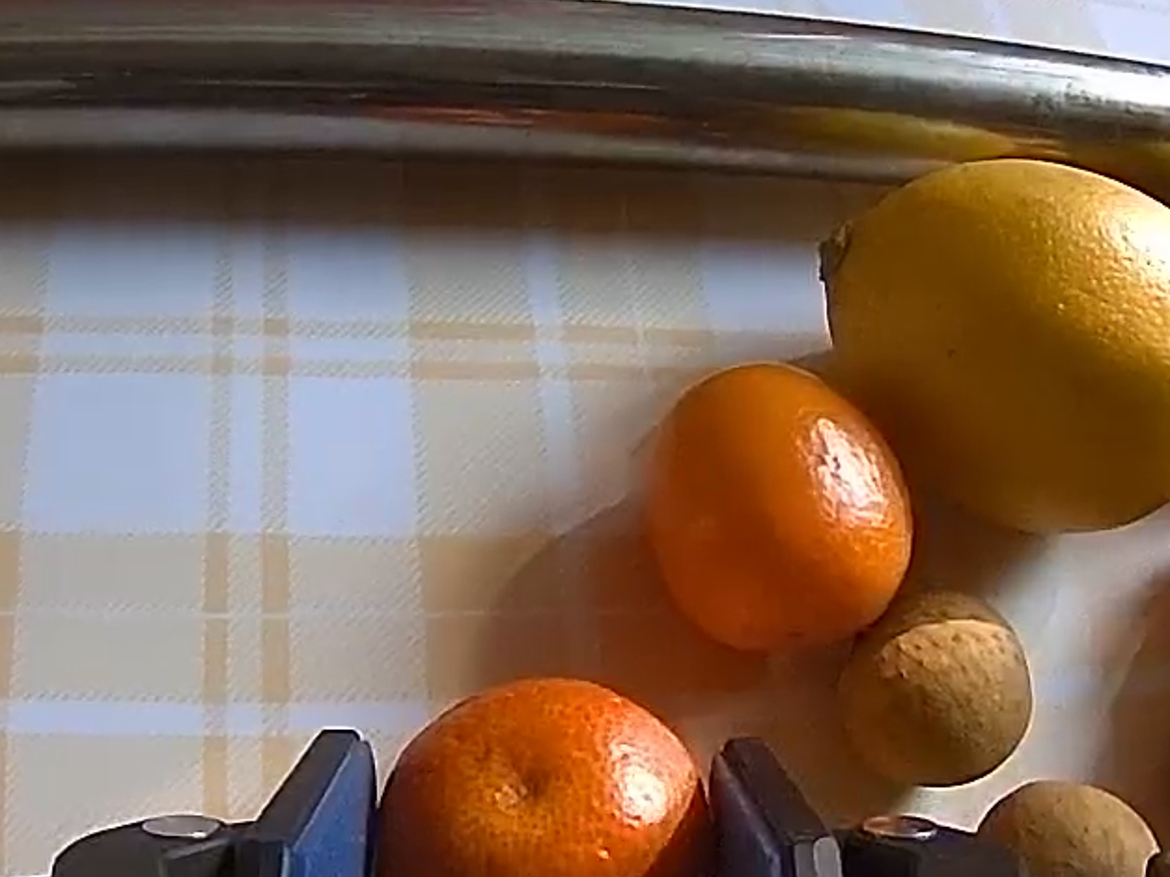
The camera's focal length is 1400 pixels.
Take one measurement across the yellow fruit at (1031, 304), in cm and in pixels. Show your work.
Actual size ≈ 5.3 cm
Endpoints: (1013, 159), (1059, 528)
Apparent size = √((1059 − 1013)² + (528 − 159)²) = 372 px
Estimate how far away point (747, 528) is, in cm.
17.6
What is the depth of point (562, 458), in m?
0.21
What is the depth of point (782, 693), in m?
0.19
